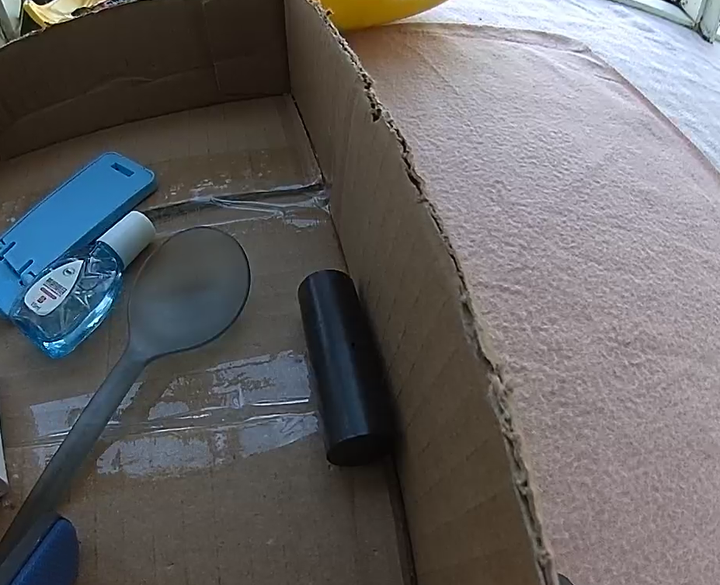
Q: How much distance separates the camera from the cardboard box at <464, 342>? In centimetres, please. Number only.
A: 7.6
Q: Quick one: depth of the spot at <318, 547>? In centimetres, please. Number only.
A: 9.9
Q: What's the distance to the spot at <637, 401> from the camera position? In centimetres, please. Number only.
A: 13.5
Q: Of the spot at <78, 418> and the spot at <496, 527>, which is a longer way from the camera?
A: spot at <78, 418>
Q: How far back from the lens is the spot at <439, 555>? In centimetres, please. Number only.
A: 8.4
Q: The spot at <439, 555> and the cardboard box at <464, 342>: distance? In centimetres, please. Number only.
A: 4.4
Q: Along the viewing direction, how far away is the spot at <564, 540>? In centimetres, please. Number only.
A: 10.8
